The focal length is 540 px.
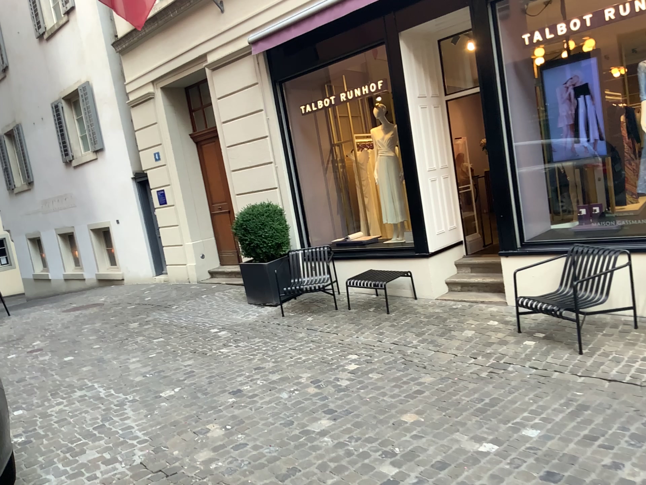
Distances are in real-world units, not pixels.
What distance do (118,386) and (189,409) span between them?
1105 millimetres

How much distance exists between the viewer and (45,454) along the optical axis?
3.52 meters

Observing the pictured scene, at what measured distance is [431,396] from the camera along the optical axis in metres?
3.89

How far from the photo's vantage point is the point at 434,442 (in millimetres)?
3205

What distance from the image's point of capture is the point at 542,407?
3.56 metres

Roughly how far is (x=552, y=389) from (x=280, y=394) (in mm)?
2021

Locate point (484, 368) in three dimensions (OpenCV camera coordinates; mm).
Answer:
(1354, 1020, 4336)

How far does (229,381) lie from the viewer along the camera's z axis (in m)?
4.66

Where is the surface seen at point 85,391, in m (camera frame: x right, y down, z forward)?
(-2.07, 1.33, 4.79)

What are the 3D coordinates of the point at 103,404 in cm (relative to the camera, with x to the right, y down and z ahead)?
(-176, 133, 440)

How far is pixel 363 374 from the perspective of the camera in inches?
177

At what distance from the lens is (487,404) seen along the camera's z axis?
144 inches

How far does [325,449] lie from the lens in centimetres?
323

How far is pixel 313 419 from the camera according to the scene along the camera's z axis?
369 cm
